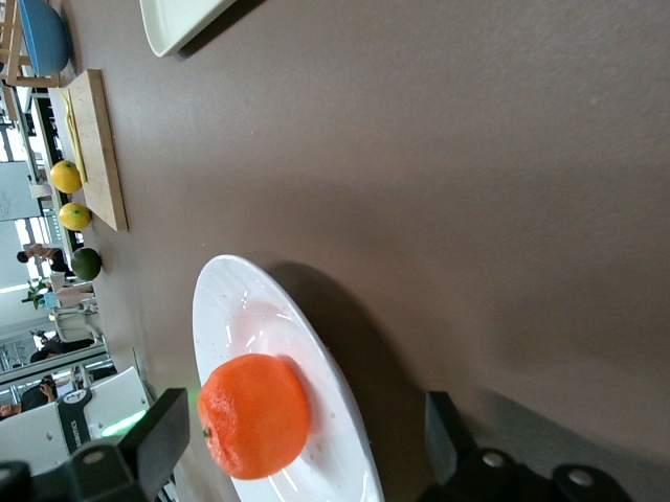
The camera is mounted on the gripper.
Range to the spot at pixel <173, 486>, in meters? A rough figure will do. 0.80 meters.
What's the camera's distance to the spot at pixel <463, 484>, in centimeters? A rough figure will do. 9 centimeters.
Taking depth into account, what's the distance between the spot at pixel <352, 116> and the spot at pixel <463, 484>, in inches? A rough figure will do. 6 inches.
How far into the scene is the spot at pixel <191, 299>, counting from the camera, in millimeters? 438 millimeters.
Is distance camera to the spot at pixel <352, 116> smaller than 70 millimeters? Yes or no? No.
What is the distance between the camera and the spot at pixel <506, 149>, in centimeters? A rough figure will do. 13 centimeters.
